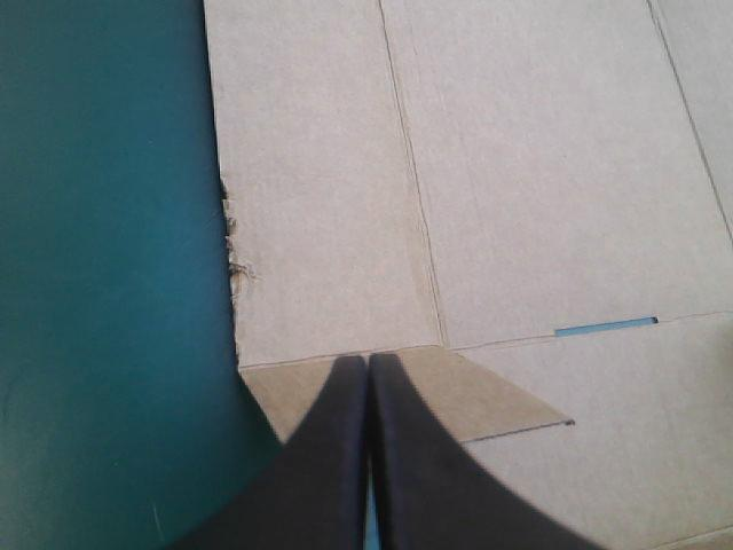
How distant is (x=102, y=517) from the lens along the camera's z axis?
22.7 centimetres

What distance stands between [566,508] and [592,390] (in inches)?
2.19

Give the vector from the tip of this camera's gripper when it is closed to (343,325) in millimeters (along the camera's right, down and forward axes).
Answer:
(-10, 6, 145)

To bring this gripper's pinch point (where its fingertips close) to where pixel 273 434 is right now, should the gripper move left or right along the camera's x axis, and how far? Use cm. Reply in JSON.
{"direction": "left", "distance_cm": 4.0}

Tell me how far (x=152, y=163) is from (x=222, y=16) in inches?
3.55

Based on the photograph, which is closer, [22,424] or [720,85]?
[22,424]

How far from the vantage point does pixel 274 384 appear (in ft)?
0.820

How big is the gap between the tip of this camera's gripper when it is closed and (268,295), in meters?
0.150

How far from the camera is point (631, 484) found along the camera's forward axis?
0.268m

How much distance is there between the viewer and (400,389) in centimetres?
9.9

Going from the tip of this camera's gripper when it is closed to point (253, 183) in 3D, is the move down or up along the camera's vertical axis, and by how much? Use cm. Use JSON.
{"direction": "up", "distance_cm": 6.2}

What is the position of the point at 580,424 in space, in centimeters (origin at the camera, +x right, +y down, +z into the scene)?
(10.4, 8.5, 27.2)

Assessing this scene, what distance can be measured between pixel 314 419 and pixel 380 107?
0.236 m

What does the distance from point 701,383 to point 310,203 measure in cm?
21.7

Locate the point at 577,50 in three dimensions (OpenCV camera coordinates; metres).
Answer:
(0.127, -0.115, 0.335)

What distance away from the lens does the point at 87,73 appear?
27.8 cm

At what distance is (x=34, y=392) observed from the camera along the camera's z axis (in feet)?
0.770

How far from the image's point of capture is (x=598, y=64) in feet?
1.101

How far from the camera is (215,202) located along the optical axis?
0.890 feet

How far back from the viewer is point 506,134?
311 millimetres

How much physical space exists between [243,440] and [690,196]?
0.271 meters

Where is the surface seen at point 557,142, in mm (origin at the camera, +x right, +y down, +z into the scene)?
(108, -58, 315)

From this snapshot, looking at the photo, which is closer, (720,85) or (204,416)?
(204,416)

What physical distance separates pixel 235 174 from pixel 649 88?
0.246 meters
